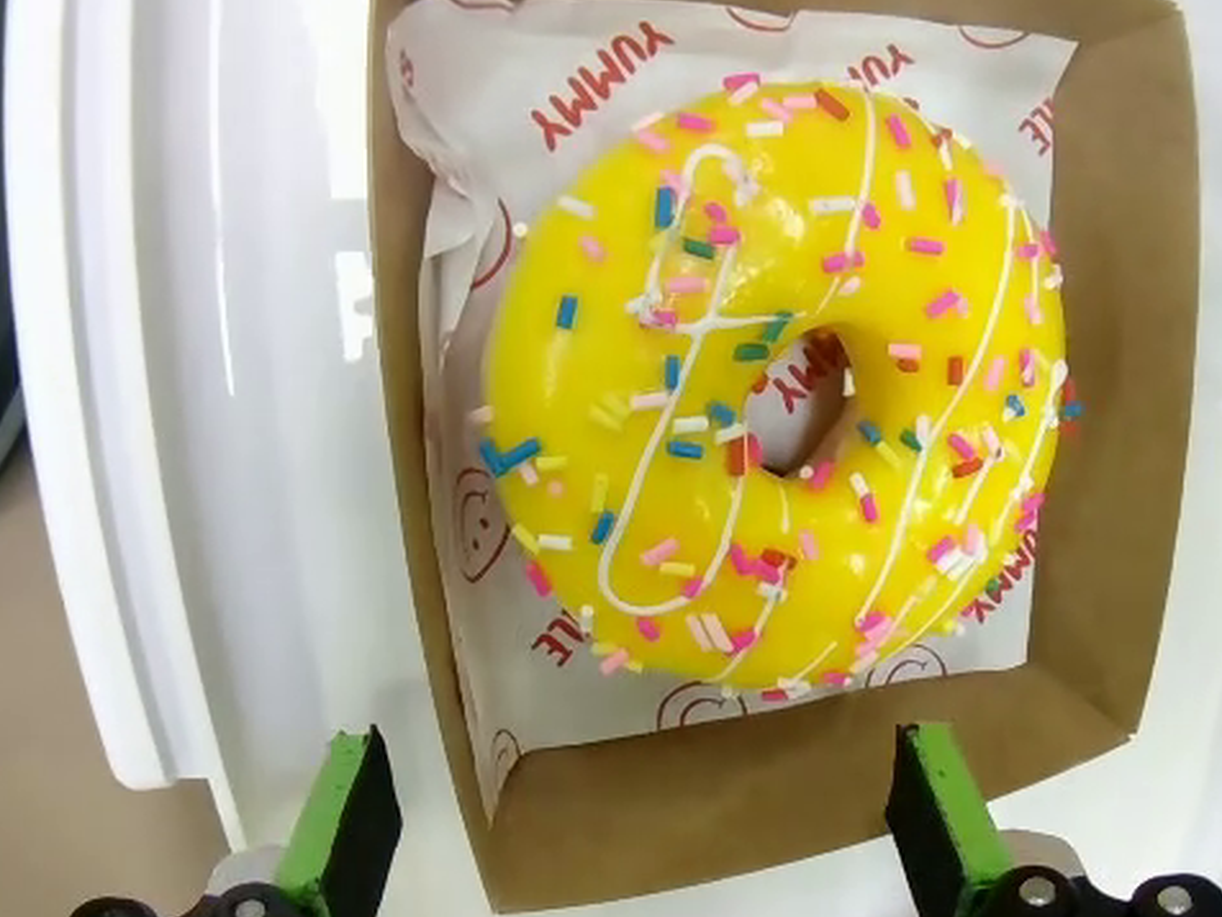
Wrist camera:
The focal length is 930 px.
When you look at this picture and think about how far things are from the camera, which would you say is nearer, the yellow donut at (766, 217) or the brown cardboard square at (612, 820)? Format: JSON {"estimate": "yellow donut"}
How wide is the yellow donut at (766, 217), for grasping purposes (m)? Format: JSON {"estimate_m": 0.089}
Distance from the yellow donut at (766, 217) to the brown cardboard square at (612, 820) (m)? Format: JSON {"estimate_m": 0.102}
